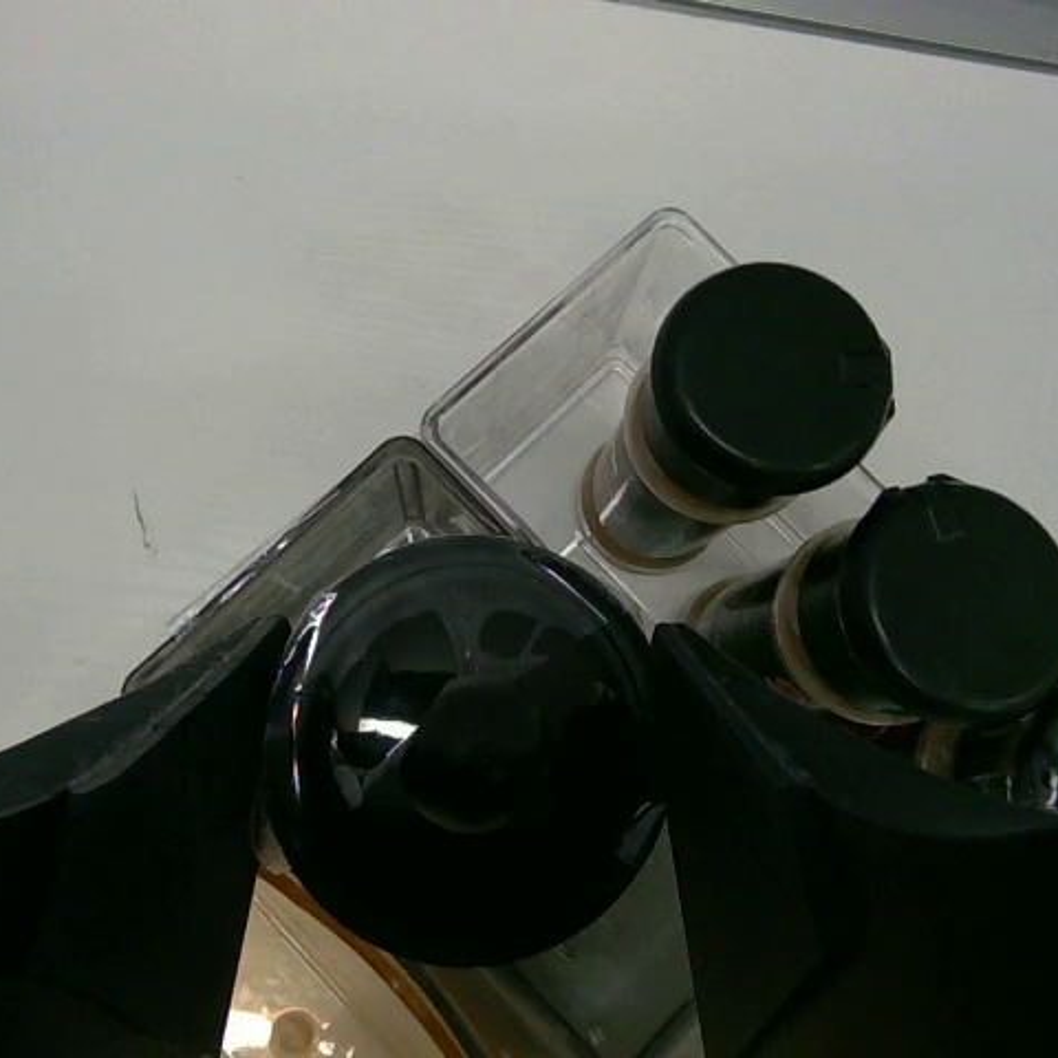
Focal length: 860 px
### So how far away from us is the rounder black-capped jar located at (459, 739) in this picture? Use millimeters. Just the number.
114

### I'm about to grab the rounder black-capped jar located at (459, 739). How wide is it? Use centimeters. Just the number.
5.4

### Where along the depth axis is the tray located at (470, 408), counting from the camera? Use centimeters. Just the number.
18.7

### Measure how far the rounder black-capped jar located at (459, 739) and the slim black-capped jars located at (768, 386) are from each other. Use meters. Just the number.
0.076

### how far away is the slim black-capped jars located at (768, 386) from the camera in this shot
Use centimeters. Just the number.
14.0

